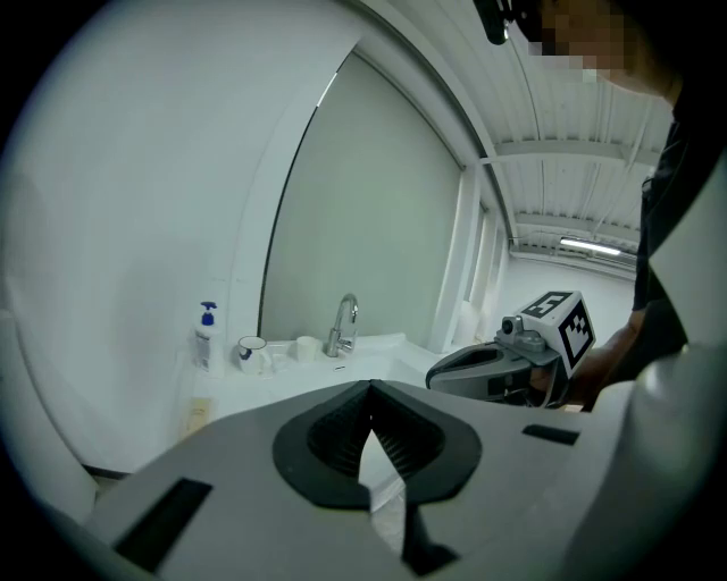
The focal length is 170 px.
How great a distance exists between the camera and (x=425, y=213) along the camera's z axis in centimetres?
124.1

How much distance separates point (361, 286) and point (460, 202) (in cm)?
152.9

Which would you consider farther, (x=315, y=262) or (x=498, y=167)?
(x=498, y=167)

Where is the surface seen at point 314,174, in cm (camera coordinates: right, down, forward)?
(-23.4, -52.9, 65.5)

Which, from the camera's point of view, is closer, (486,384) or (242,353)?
(486,384)

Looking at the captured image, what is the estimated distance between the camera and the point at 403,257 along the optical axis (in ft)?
3.799

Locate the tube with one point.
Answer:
(199, 411)

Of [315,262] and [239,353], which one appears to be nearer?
[239,353]

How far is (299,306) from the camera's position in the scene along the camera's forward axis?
73.9 centimetres

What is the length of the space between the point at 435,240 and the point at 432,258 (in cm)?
16.7

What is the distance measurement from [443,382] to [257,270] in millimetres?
542

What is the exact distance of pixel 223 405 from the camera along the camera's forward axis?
0.271 meters

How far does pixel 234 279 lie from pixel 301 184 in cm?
48.2

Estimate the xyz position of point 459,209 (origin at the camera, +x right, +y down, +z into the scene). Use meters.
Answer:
(0.986, -0.892, 1.591)

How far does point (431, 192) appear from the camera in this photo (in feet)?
4.089

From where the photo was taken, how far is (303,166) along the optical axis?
617mm

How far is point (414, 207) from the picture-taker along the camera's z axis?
113.5 cm

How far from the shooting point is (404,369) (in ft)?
2.372
